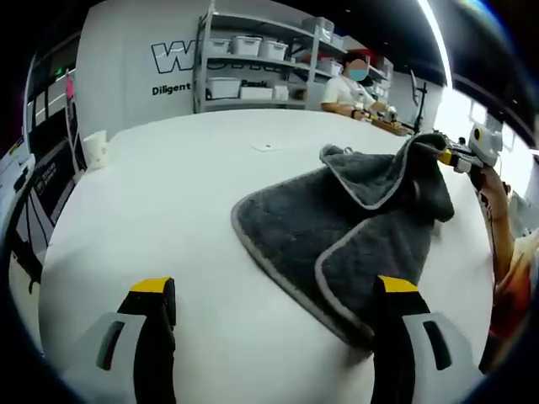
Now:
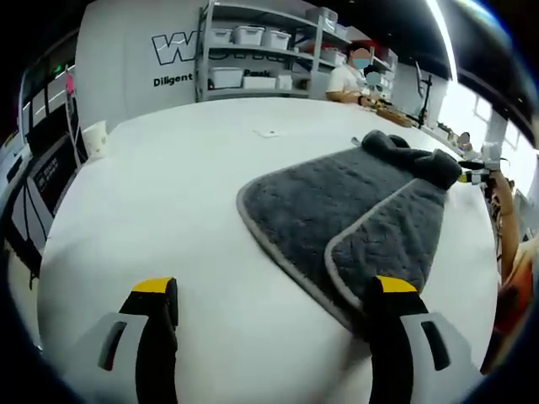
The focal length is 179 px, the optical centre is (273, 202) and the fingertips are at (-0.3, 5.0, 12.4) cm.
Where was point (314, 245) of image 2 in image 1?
[305, 258]
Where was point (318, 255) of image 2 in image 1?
[309, 268]
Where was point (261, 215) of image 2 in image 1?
[254, 231]
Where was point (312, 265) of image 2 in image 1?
[303, 278]
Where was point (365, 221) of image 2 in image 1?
[354, 234]
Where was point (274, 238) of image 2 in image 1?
[267, 253]
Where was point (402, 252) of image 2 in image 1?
[391, 263]
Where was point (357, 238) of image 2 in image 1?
[347, 251]
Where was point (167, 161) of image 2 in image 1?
[165, 173]
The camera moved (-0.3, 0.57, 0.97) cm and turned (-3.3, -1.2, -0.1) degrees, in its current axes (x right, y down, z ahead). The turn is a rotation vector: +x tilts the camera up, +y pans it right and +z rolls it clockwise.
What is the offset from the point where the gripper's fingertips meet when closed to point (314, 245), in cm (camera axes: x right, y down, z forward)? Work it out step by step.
In image 1: (305, 258)
Lens distortion: small
With the camera's turn undone = (305, 258) rotated by (3.3, 1.2, 0.1) degrees = (308, 247)
Disparity in x = 308 − 314 = -6 px, too small to triangulate
Depth by eye ≈ 14.6 cm
Right of the camera ≈ 3.5 cm
Down from the camera ≈ 3.6 cm
From the fingertips = (right, down, depth) − fingertips = (3.5, 3.6, 14.6) − (-0.3, 5.0, 12.4) = (3.8, -1.4, 2.2) cm
Would closing now pinch that exact spot? no
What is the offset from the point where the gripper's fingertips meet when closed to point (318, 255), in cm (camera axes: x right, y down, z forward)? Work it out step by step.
In image 1: (309, 268)
Lens distortion: small
With the camera's turn undone = (309, 268) rotated by (3.3, 1.2, 0.1) degrees = (312, 257)
Disparity in x = 312 − 318 = -6 px, too small to triangulate
Depth by eye ≈ 13.9 cm
Right of the camera ≈ 3.7 cm
Down from the camera ≈ 4.4 cm
From the fingertips = (right, down, depth) − fingertips = (3.7, 4.4, 13.9) − (-0.3, 5.0, 12.4) = (4.0, -0.6, 1.5) cm
Would closing now pinch that exact spot? maybe
